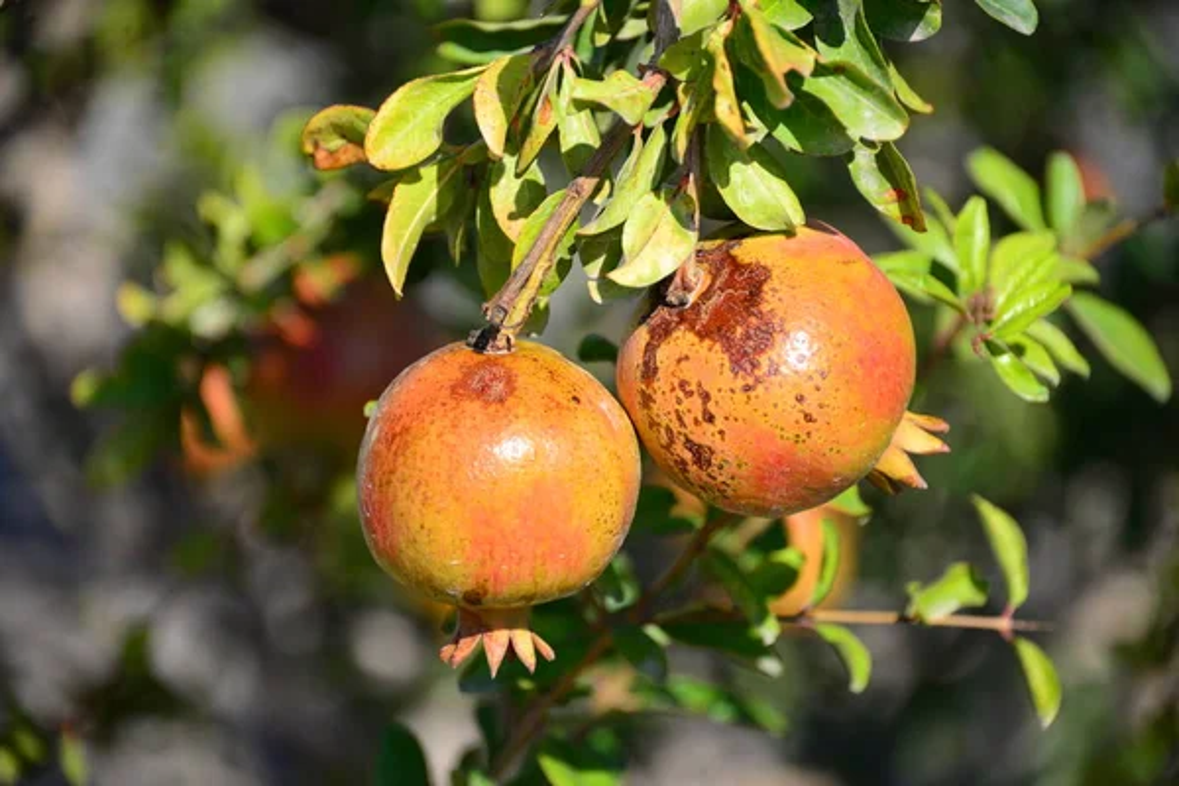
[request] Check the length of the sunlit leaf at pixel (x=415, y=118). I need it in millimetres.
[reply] 43 mm, roughly.
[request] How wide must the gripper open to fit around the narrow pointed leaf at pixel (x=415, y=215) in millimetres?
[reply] Around 15 mm across.
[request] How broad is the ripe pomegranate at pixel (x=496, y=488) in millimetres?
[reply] Looks like 75 mm.
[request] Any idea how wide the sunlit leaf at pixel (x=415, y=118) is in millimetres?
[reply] I'd estimate 21 mm.
